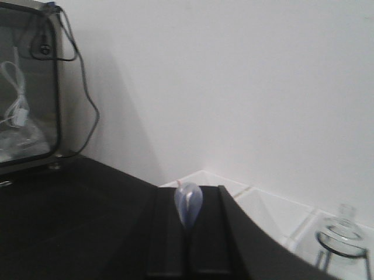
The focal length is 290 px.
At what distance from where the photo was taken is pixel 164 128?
0.917m

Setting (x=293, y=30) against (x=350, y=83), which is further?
(x=293, y=30)

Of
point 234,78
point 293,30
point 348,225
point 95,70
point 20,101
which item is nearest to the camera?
point 348,225

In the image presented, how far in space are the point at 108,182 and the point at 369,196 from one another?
75.3 centimetres

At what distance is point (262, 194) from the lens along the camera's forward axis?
2.373 ft

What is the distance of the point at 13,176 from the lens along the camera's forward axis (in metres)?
0.964

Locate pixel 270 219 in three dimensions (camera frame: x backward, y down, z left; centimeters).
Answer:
(-71.2, 21.9, -20.6)

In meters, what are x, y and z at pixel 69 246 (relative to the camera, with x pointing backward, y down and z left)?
(-0.641, 0.257, 0.260)

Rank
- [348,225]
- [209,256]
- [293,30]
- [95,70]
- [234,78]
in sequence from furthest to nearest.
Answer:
[95,70], [234,78], [293,30], [348,225], [209,256]

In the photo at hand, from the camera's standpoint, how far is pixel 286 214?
0.685 meters

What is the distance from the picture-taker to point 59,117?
102.9 centimetres

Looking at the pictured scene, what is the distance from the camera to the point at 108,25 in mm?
1006

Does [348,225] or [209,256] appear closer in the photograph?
[209,256]

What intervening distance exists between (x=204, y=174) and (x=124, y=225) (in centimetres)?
25.8

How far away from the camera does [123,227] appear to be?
0.723 meters

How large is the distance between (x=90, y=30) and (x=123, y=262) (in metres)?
1.132

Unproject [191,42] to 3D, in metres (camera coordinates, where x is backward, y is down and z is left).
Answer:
(-0.803, -0.248, -0.014)

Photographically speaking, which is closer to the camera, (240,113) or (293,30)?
(293,30)

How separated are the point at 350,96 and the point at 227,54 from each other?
0.303 m

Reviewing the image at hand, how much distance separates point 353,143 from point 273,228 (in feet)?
0.900

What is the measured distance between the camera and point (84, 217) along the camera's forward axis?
75.8 centimetres

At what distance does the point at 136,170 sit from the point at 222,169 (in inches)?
14.22

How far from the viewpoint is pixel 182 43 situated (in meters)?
0.824
